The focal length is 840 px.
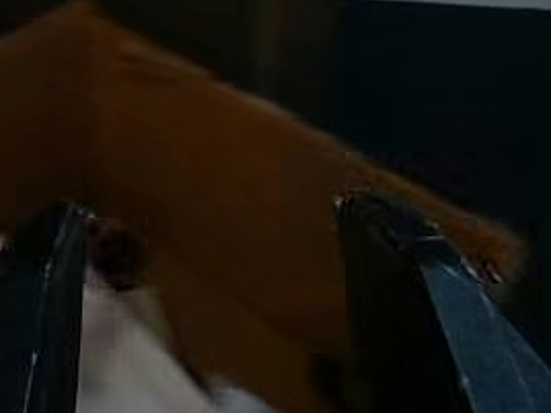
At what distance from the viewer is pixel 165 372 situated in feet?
1.49

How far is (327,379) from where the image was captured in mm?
554

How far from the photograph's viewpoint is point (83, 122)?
56.2cm

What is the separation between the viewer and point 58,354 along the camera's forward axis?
0.273ft

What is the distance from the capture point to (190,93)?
1.636 ft

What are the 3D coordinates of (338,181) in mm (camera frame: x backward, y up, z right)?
(-464, 14, 33)

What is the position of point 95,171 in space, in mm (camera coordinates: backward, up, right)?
(-596, 25, -129)

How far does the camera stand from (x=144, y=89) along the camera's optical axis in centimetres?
52.0

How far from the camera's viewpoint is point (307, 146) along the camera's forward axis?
46.6 cm

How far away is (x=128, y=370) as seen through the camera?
1.471 ft

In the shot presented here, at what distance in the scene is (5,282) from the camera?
86 millimetres

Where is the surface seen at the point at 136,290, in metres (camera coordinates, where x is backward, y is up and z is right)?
(-0.551, -0.054, -0.091)

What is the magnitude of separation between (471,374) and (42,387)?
0.125 feet
